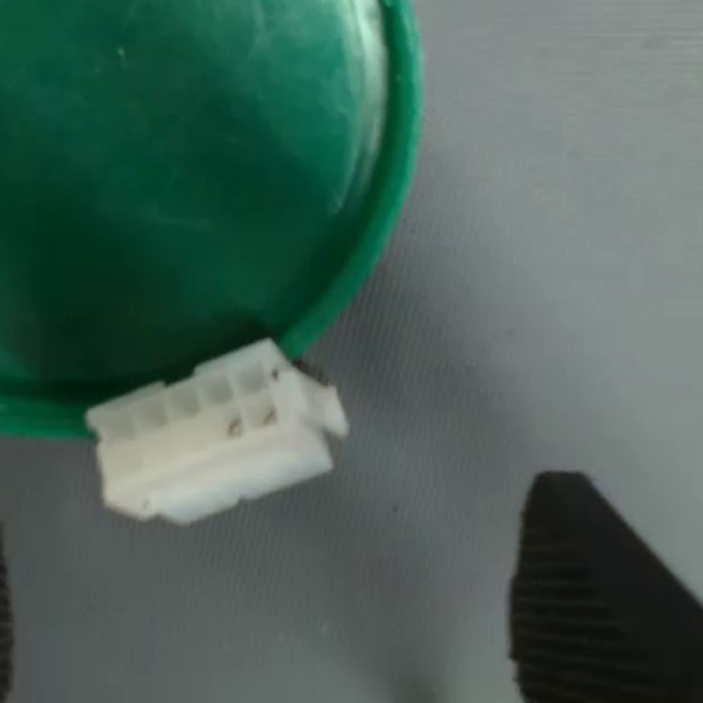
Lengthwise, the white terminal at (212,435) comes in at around 33 millimeters.
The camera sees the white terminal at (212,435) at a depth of 127 millimeters.
